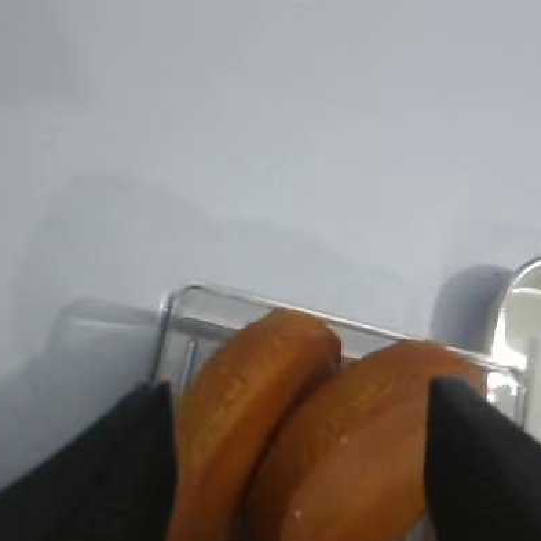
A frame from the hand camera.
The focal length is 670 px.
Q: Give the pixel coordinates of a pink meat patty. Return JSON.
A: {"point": null}
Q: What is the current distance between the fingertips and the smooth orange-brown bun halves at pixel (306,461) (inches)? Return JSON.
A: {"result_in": 3}
